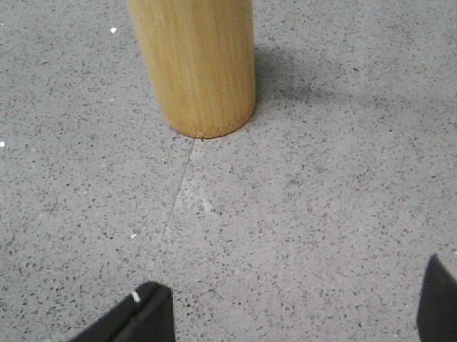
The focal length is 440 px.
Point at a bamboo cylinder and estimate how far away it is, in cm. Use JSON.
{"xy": [192, 28], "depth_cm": 26.8}
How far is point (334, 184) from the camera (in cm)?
32.9
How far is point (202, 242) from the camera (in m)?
0.302
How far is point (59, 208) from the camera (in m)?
0.316
